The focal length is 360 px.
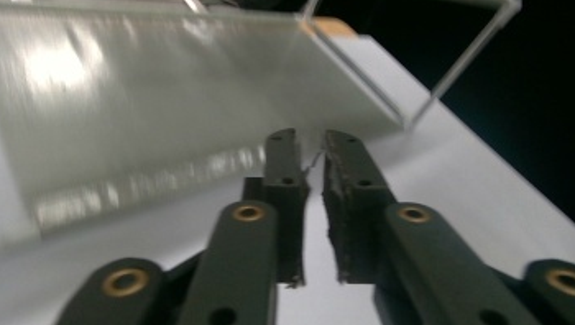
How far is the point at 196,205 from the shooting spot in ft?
0.925

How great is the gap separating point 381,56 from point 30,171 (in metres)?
0.582

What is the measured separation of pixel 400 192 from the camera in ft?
1.326

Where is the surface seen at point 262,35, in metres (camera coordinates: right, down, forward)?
(-0.037, -0.187, 0.522)

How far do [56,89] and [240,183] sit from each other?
17.5 centimetres

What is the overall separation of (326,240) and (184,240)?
0.122 metres

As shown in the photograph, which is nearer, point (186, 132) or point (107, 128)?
point (107, 128)

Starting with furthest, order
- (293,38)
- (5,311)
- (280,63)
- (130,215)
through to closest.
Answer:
(293,38), (280,63), (130,215), (5,311)

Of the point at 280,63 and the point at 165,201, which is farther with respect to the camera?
the point at 280,63

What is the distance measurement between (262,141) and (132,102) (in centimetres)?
12.8

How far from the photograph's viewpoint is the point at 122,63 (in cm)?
35.5

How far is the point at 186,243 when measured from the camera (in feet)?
0.845

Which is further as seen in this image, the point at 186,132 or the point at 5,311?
the point at 186,132

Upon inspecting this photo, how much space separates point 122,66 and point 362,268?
346mm

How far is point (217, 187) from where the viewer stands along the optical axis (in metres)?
0.302

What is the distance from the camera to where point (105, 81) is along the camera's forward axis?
329 mm

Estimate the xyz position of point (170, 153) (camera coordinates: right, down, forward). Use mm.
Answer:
(-101, -8, 304)

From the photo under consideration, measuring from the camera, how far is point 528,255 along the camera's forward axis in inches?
16.80

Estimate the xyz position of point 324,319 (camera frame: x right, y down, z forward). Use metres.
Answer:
(0.027, 0.116, 0.262)

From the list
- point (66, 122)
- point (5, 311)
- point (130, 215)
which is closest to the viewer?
point (5, 311)

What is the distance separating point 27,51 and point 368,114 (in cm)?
39.1

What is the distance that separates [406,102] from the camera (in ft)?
1.870

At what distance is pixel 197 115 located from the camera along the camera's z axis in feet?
1.149
